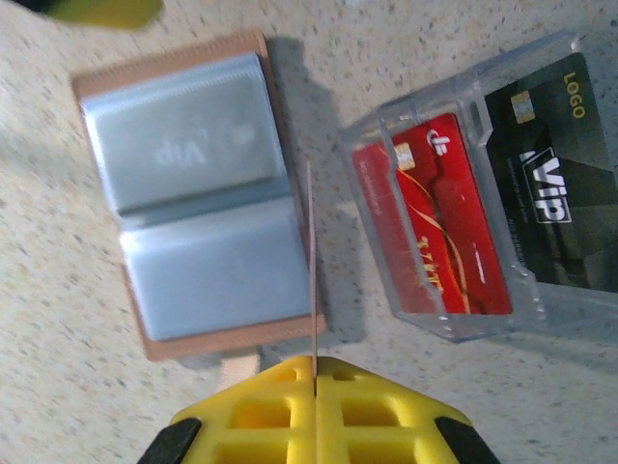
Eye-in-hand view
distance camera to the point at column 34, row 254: 21.7 centimetres
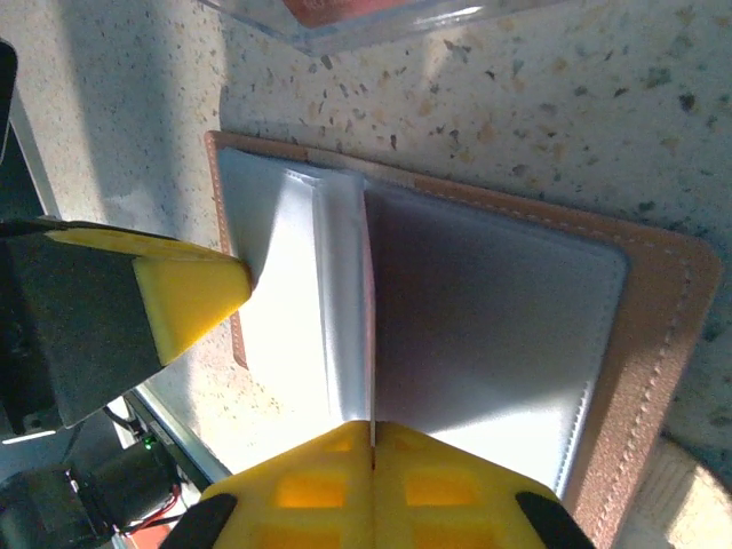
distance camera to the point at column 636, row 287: 7.5 centimetres
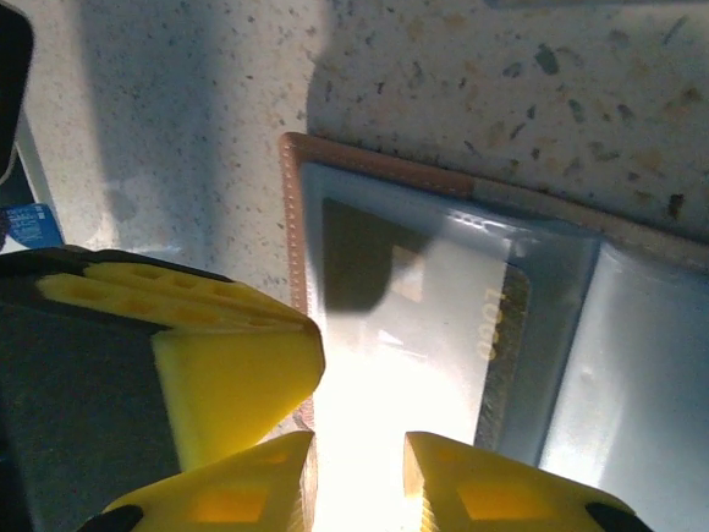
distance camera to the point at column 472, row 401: 9.7 centimetres
